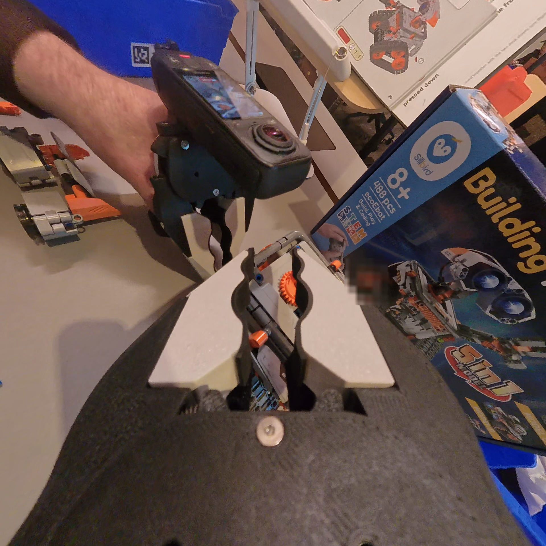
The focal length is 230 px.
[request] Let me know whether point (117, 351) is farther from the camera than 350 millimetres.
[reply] no
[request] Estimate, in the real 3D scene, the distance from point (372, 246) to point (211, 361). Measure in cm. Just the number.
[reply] 26.5
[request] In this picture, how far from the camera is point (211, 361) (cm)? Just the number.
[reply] 6.8
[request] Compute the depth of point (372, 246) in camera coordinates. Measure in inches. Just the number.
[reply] 11.2
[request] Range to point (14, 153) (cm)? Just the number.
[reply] 20.4
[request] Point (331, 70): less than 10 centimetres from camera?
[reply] no
